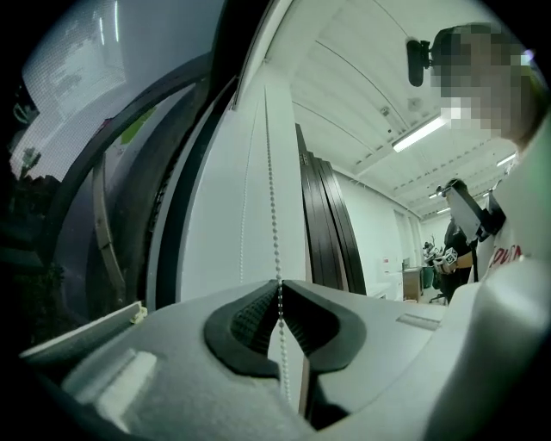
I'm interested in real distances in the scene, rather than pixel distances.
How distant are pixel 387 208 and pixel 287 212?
3731 millimetres

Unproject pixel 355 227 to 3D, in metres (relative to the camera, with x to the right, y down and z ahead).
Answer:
(1.289, 0.159, 1.935)

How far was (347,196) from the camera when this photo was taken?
2.101 metres

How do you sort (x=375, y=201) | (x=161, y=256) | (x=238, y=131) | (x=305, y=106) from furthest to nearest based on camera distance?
(x=375, y=201) → (x=305, y=106) → (x=238, y=131) → (x=161, y=256)

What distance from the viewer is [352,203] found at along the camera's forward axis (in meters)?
2.102

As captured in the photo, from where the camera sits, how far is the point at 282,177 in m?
0.320

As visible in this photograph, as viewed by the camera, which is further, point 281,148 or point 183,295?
point 281,148

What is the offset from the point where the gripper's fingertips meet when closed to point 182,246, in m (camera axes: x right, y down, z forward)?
(-0.160, -0.007, 0.070)

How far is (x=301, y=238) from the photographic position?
28.9cm

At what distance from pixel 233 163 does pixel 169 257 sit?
232 mm

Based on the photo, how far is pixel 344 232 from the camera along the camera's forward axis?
1.913 feet

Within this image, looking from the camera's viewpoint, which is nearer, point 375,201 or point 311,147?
point 311,147

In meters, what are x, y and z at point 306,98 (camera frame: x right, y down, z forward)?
(0.337, -1.363, 1.147)

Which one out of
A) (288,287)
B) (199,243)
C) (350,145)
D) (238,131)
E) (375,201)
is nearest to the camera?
(288,287)

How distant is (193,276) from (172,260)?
49mm

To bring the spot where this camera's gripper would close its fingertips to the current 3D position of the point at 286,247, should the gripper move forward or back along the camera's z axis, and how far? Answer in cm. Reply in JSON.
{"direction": "forward", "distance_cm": 15.8}

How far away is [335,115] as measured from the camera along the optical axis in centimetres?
131.7

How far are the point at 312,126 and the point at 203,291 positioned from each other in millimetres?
1981

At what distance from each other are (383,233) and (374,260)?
786 millimetres

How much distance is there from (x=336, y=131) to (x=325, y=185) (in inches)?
59.47

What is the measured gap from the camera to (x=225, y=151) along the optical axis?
0.280 metres

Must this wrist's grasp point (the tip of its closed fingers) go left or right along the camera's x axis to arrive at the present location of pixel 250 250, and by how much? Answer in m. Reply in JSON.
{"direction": "left", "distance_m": 0.060}

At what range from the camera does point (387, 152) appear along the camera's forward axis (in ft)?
5.088

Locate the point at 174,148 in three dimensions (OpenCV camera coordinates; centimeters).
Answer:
(-16.5, -11.2, 16.1)

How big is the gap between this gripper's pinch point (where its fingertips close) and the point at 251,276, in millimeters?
138

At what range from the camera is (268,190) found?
291 millimetres

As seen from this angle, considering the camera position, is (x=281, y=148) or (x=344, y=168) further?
(x=344, y=168)
